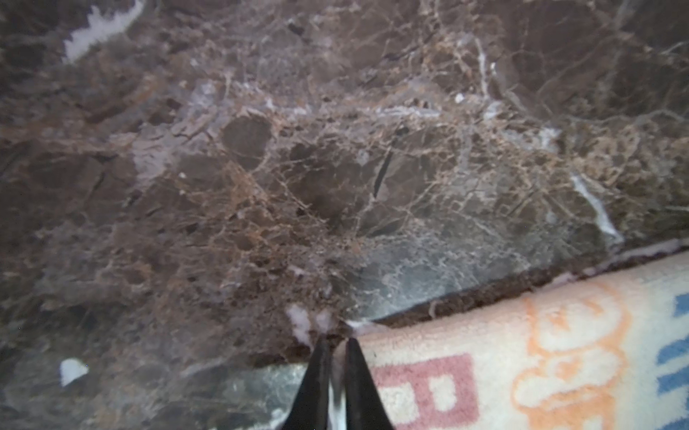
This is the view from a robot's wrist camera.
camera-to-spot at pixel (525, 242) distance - 10 cm
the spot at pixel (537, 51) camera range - 9 cm
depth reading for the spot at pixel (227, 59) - 8 cm
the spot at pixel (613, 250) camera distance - 10 cm
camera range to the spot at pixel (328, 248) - 9 cm
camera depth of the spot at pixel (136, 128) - 8 cm
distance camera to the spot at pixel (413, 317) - 10 cm
